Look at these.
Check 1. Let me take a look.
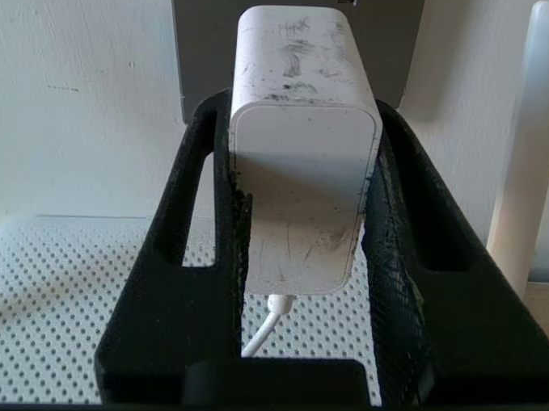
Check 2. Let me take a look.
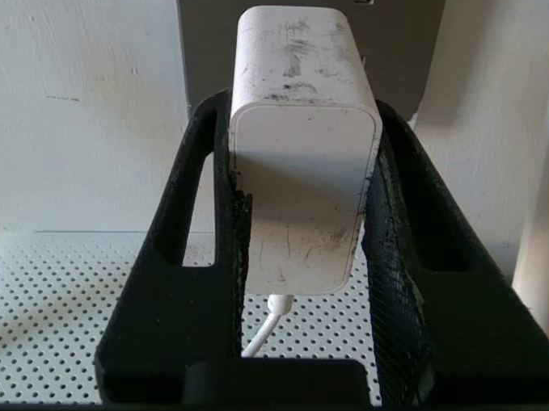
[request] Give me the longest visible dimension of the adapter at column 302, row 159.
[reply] 7.0 centimetres.
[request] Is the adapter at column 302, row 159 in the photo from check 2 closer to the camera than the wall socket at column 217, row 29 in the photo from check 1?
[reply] Yep.
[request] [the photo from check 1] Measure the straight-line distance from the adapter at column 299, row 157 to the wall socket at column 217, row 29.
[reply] 10.7 centimetres.
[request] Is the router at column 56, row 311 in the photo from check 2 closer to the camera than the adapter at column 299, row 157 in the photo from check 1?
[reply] Nope.
